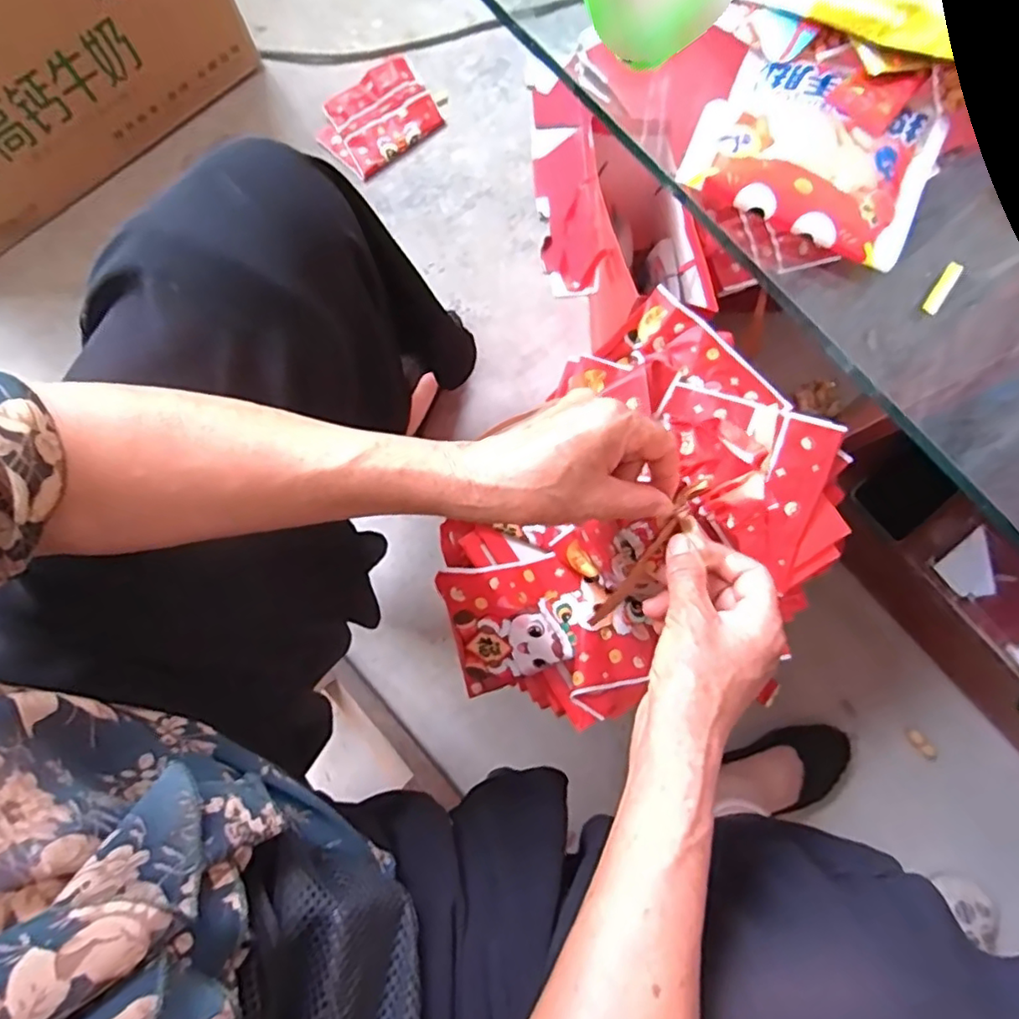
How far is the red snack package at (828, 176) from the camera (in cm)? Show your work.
Opposite edges: (706, 104), (926, 183)
Real size: about 12.6 cm
Apparent size = sqrt((926 - 706)^2 + (183 - 104)^2) = 234 px
Focal length: about 610 px
Distance = focal length * real size / apparent size = 610 * 12.6 / 234 = 32.8 cm
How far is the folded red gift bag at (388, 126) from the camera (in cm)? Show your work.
Opposite edges: (328, 152), (423, 85)
Real size: about 16.6 cm
Apparent size = sqrt((423 - 328)^2 + (152 - 85)^2) = 116 px
Distance = focal length * real size / apparent size = 610 * 16.6 / 116 = 87.3 cm
